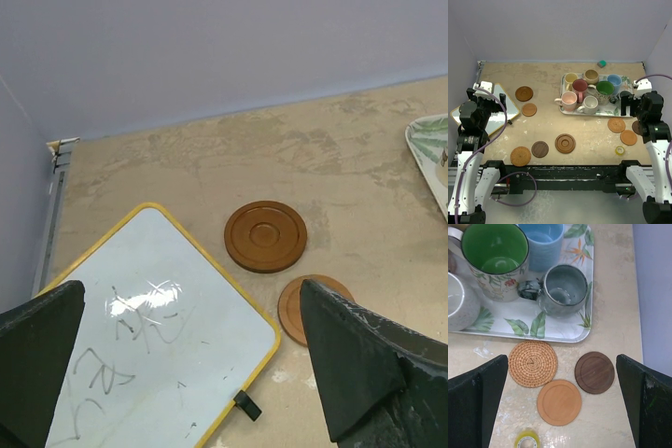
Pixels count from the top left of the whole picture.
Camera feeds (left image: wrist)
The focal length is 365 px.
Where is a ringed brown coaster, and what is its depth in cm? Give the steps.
Position in the image: (265, 235)
Opposite edges: (223, 236), (306, 236)
Size in the image = 306 - 223 = 83 px
Real size ≈ 11.0 cm
Distance from the camera = focal length * real size / size in the image = 365 * 11.0 / 83 = 48.4 cm
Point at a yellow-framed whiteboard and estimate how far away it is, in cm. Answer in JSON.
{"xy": [150, 345], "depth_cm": 35.0}
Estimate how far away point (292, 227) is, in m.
0.486
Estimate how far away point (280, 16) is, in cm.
54.2
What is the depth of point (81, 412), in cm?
32.1
